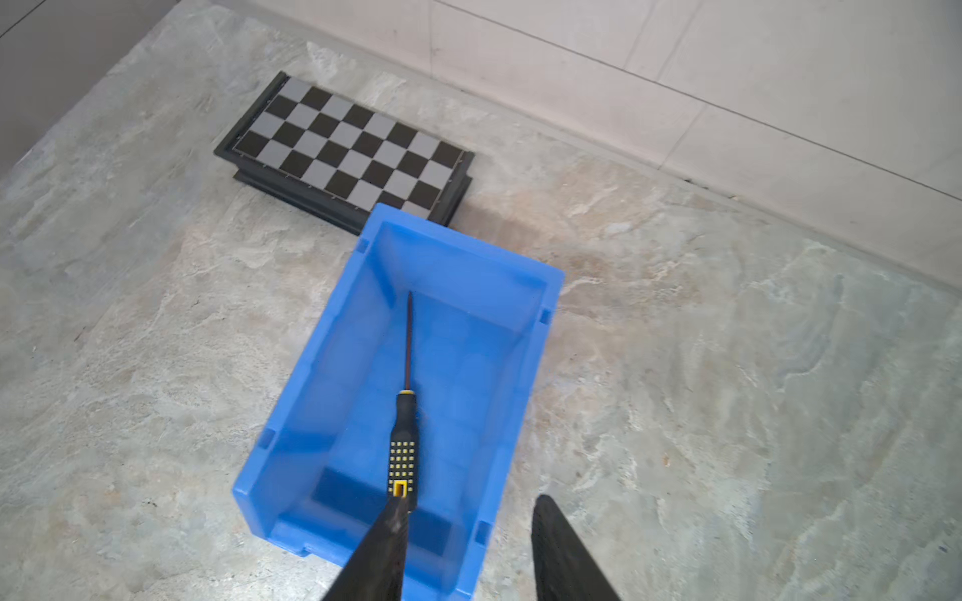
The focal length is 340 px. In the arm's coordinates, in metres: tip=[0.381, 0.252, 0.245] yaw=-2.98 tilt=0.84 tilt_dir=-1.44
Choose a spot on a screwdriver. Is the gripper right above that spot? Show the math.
Screwdriver: pixel (402, 464)
Going straight down, the gripper lands at: (463, 466)
Offset right in the image ≈ -0.052 m
Offset up in the image ≈ 0.001 m
Image right, in the arm's axes = (cos(yaw), sin(yaw)) = (cos(-2.98), sin(-2.98)) = (-0.987, -0.161)
Image up, in the arm's axes = (-sin(yaw), cos(yaw)) = (0.161, -0.987)
Move = offset right × image right + offset up × image up = -0.052 × (-0.987, -0.161) + 0.001 × (0.161, -0.987) = (0.051, 0.007) m
Target = tip + move = (0.381, 0.252) + (0.051, 0.007) = (0.432, 0.259) m
Distance to move = √(0.051² + 0.007²) = 0.051 m
Lined up (within 0.02 m)? 0.051 ≥ 0.02, so no
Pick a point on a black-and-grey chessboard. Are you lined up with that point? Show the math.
Black-and-grey chessboard: pixel (325, 153)
Going straight down, the gripper lands at: (463, 466)
Offset right in the image ≈ -0.162 m
Offset up in the image ≈ 0.301 m
Image right, in the arm's axes = (cos(yaw), sin(yaw)) = (cos(-2.98), sin(-2.98)) = (-0.987, -0.161)
Image up, in the arm's axes = (-sin(yaw), cos(yaw)) = (0.161, -0.987)
Move = offset right × image right + offset up × image up = -0.162 × (-0.987, -0.161) + 0.301 × (0.161, -0.987) = (0.208, -0.271) m
Target = tip + move = (0.381, 0.252) + (0.208, -0.271) = (0.589, -0.019) m
Distance to move = √(0.208² + (-0.271)²) = 0.342 m
Lined up (within 0.02 m)? 0.342 ≥ 0.02, so no
